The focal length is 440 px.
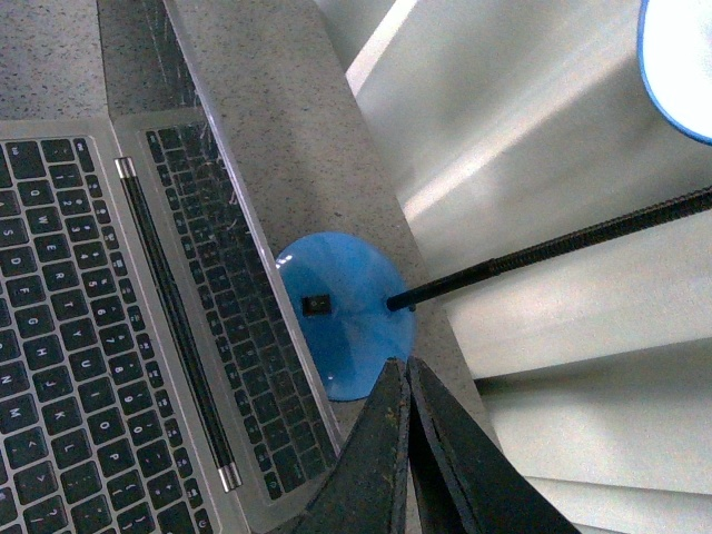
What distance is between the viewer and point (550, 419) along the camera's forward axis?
0.37 m

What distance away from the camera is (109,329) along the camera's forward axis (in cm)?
27.3

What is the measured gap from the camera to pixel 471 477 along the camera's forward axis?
0.214 feet

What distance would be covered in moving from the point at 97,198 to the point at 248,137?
0.14 m

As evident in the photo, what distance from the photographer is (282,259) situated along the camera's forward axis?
1.143 ft

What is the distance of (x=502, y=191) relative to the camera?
0.36 metres

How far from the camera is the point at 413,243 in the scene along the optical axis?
1.443 feet

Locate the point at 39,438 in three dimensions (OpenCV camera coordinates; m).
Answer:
(-0.173, 0.091, 0.239)

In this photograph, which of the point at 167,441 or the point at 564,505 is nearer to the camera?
the point at 167,441

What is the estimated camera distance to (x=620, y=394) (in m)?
0.33

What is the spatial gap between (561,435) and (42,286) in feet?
1.27

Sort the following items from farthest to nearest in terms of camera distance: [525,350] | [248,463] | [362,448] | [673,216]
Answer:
[525,350] > [248,463] > [673,216] > [362,448]

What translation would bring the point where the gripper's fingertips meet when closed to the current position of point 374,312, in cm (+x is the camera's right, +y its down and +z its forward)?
(0.6, 1.0, 25.8)

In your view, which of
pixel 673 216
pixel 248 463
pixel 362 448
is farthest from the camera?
pixel 248 463

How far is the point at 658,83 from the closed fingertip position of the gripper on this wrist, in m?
0.12

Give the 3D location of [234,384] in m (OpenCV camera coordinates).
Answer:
(-0.084, 0.077, 0.303)

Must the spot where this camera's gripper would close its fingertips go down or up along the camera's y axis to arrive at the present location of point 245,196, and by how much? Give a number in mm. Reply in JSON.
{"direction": "up", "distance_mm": 42}

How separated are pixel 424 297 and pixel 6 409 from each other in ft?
0.86

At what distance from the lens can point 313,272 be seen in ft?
1.15

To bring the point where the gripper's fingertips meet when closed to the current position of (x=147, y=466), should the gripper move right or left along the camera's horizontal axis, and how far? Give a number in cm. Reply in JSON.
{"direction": "left", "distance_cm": 13.2}

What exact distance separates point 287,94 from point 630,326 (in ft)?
1.14

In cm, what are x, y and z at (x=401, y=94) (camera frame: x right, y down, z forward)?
(4.4, -17.7, 43.9)

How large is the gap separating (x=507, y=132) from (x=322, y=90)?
20.3 centimetres

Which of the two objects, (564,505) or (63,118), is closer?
(63,118)

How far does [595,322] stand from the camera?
30.7 centimetres

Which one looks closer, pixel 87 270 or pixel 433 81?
pixel 87 270

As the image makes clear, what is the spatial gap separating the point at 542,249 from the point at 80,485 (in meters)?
0.29
